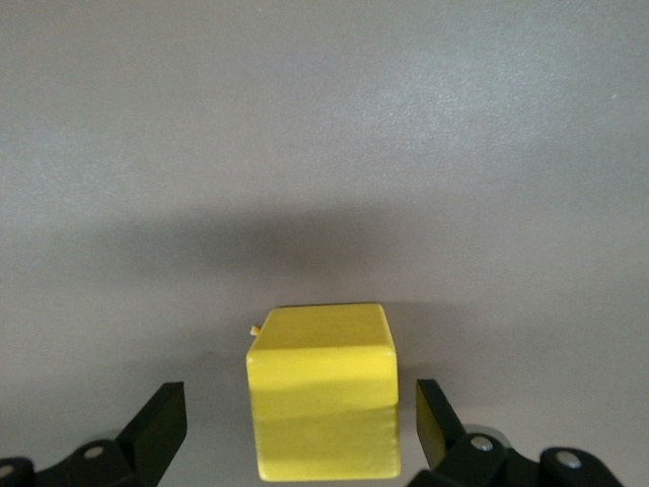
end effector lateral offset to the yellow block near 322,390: right by 0.9 cm
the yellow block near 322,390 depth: 12.3 cm
